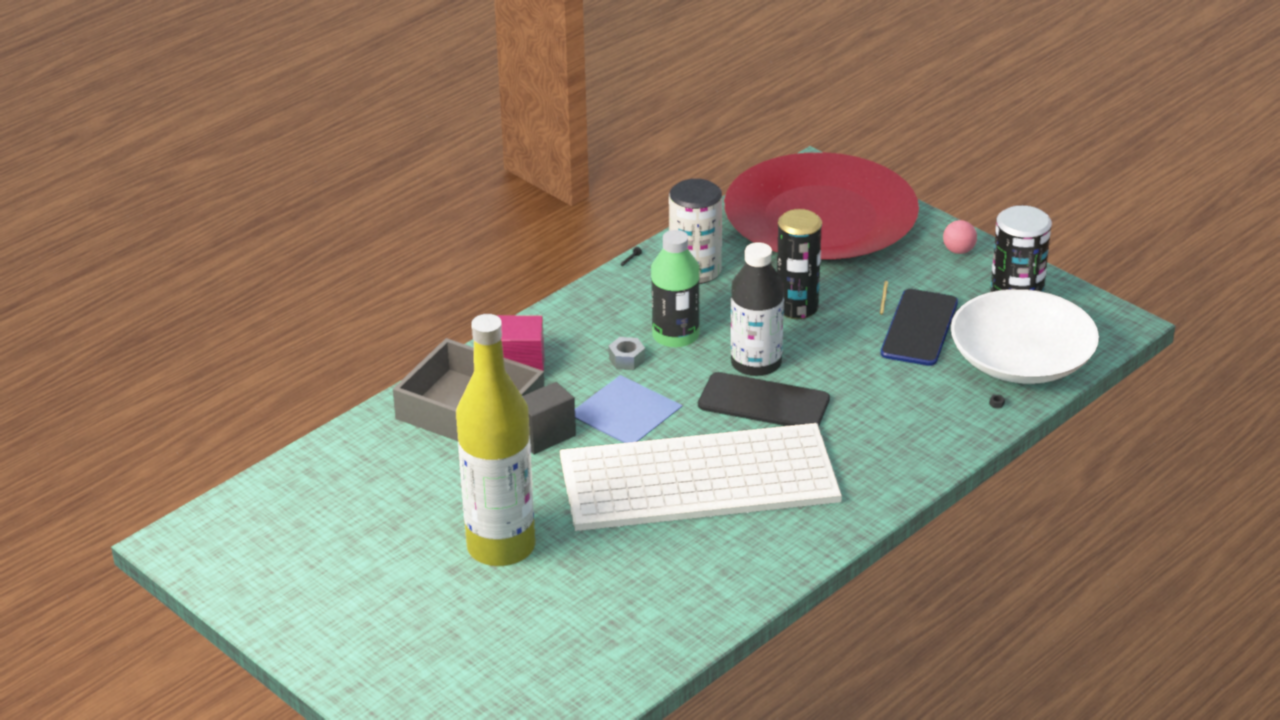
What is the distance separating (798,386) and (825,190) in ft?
1.433

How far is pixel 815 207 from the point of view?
312.4 cm

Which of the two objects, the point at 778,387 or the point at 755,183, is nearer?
the point at 778,387

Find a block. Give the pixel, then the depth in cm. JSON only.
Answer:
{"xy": [550, 417], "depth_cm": 270.9}

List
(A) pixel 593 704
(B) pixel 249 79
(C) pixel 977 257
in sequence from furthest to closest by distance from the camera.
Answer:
(B) pixel 249 79 → (C) pixel 977 257 → (A) pixel 593 704

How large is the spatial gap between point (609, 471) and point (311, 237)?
1870 mm

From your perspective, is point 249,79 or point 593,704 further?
point 249,79

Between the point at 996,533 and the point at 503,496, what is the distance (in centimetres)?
140.6

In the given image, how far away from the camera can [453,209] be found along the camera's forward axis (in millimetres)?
4485

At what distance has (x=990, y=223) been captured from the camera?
14.506ft

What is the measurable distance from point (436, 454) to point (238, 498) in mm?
231

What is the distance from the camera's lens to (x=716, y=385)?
9.227 feet

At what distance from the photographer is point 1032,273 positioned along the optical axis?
113.95 inches

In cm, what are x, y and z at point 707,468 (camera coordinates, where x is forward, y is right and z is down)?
(268.0, 7.7, 12.3)

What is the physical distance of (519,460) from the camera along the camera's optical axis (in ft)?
8.198

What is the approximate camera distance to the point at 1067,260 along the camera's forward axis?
4.321 meters

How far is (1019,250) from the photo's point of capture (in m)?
2.873

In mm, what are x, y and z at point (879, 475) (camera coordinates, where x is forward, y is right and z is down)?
(2688, 273, 131)

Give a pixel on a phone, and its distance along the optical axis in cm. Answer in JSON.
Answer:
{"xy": [763, 400], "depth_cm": 278.8}
